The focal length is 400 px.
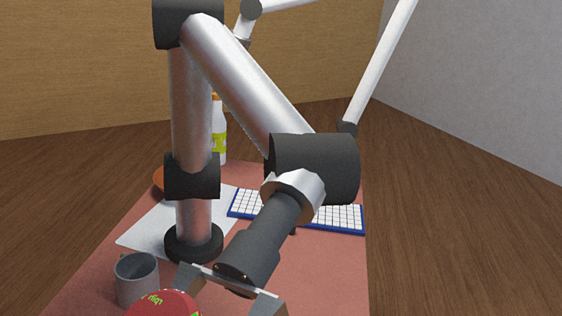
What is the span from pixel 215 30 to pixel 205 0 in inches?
2.31

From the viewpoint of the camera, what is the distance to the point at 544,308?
2.025 metres

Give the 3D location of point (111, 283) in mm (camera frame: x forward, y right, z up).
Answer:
(805, -344, -254)

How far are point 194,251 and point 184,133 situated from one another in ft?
0.898

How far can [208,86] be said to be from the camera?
2.336 feet

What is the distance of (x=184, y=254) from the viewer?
33.34 inches

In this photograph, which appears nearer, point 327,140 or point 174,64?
point 327,140

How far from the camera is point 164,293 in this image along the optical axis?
339 mm

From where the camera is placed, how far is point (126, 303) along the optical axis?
2.415ft

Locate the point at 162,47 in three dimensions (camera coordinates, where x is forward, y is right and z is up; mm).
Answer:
(659, -196, 183)

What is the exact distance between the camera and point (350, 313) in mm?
789

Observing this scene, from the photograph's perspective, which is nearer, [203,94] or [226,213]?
[203,94]

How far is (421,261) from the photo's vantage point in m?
2.267

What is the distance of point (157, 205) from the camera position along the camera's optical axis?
1.053 m

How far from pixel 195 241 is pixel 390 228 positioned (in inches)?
74.76

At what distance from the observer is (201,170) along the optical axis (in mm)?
787

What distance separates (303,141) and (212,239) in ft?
1.549

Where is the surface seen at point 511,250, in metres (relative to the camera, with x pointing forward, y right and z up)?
(2.429, 1.411, -0.566)

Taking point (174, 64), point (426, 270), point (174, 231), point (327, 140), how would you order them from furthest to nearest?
point (426, 270) → point (174, 231) → point (174, 64) → point (327, 140)

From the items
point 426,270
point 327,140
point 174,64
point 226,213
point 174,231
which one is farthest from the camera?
point 426,270

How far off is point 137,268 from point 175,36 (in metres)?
0.458

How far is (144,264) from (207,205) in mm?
167
